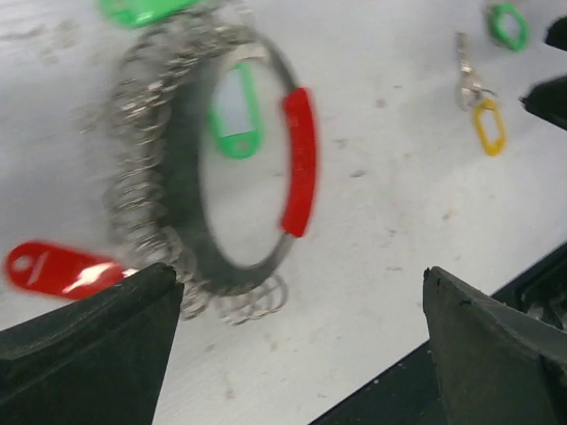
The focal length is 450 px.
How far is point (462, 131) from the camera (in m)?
0.322
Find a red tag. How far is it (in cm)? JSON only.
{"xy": [49, 268], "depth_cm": 18.8}
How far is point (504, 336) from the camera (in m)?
0.086
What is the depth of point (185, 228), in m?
0.220
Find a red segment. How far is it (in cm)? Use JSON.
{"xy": [295, 103], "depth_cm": 23.3}
